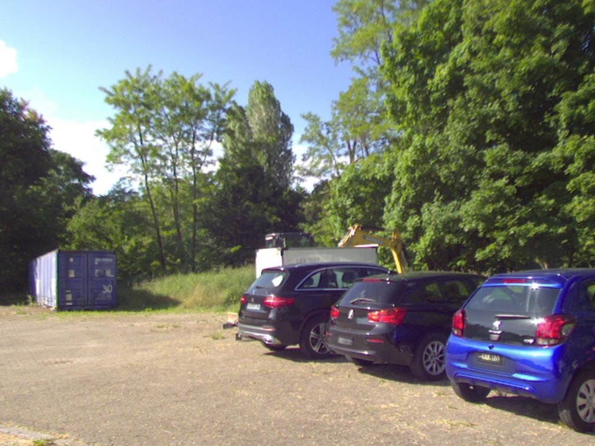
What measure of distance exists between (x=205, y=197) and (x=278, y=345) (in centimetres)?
2873

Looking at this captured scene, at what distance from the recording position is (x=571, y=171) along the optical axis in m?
24.3

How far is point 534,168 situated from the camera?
20.4 meters

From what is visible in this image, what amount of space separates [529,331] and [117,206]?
37.6 meters

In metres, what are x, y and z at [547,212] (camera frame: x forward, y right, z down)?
(20.21, 8.42, -0.33)

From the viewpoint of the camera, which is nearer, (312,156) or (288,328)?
(288,328)

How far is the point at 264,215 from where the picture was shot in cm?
4259

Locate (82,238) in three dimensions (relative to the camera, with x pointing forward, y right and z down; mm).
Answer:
(50495, -18729, 1283)

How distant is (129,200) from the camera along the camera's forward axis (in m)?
38.4

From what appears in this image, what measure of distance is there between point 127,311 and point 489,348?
21631 mm

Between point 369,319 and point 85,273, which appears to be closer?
point 369,319

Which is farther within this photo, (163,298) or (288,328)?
(163,298)

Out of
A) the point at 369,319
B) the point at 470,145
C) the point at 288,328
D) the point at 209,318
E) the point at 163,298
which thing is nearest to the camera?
the point at 369,319

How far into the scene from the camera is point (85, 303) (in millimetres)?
24685

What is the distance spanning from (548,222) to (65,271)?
62.0 feet

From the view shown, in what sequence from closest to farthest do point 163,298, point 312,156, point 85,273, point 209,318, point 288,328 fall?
1. point 288,328
2. point 209,318
3. point 85,273
4. point 163,298
5. point 312,156

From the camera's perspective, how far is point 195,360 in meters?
10.5

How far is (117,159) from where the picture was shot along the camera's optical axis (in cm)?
4043

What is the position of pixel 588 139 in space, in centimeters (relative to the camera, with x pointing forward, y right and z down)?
(2382, 1144, -317)

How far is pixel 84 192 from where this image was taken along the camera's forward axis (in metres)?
66.1

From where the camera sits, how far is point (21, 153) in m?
37.9

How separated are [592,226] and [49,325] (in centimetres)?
1847

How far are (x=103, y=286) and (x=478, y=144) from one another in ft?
54.3
